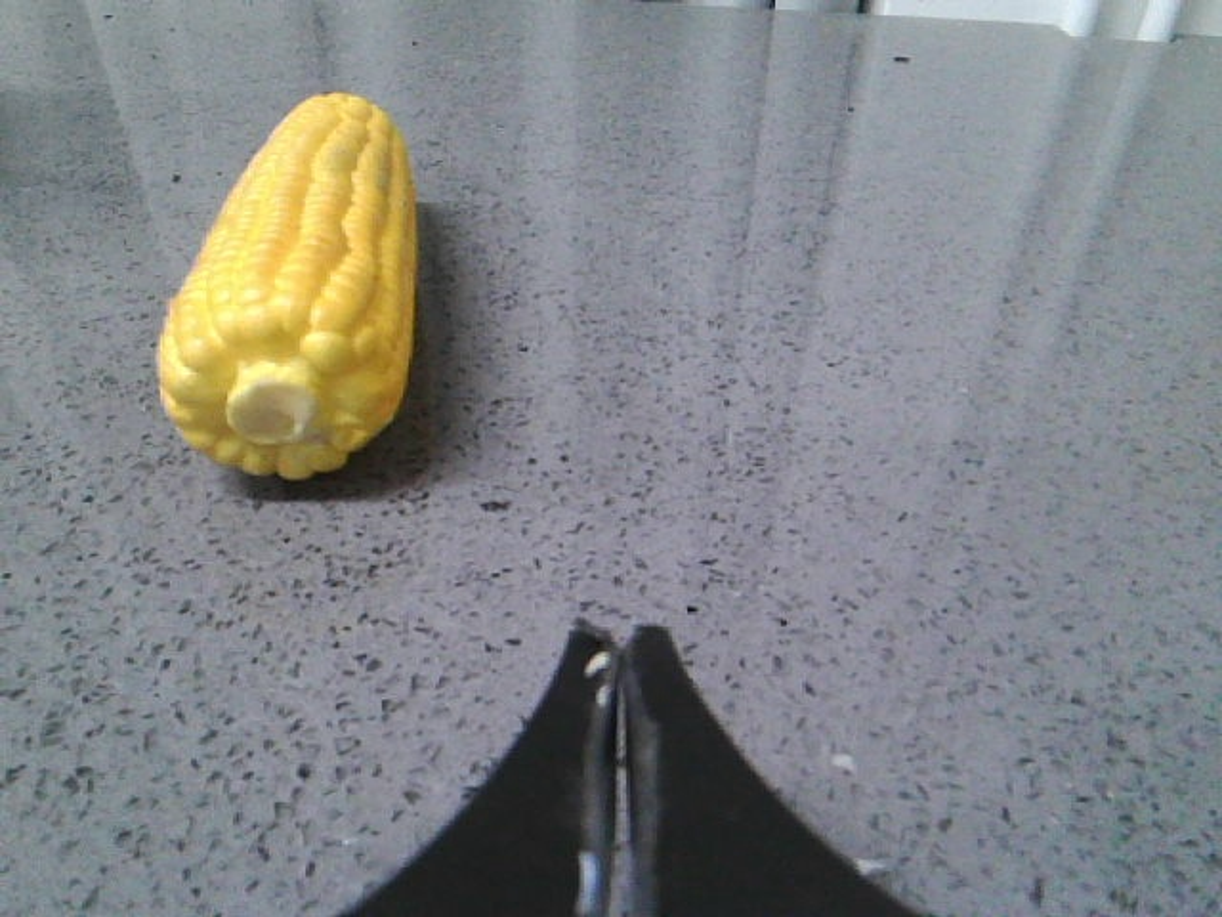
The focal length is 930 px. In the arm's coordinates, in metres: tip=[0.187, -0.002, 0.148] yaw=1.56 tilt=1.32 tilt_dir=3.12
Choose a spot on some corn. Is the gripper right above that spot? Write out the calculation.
Corn: pixel (296, 277)
Spot straight below the gripper: (616, 873)
Offset right in the picture ≈ -0.064 m
Offset up in the picture ≈ 0.094 m
Picture right, in the arm's axes = (cos(yaw), sin(yaw)) = (cos(1.56), sin(1.56)) = (0.011, 1.000)
Picture up, in the arm's axes = (-sin(yaw), cos(yaw)) = (-1.000, 0.011)
Move = offset right * picture right + offset up * picture up = -0.064 * (0.011, 1.000) + 0.094 * (-1.000, 0.011) = (-0.095, -0.063) m
Target = tip + move = (0.187, -0.002) + (-0.095, -0.063) = (0.092, -0.065) m
Length of the move = sqrt((-0.095)^2 + (-0.063)^2) = 0.114 m
Lined up (within 0.02 m)? 0.114 >= 0.02, so no
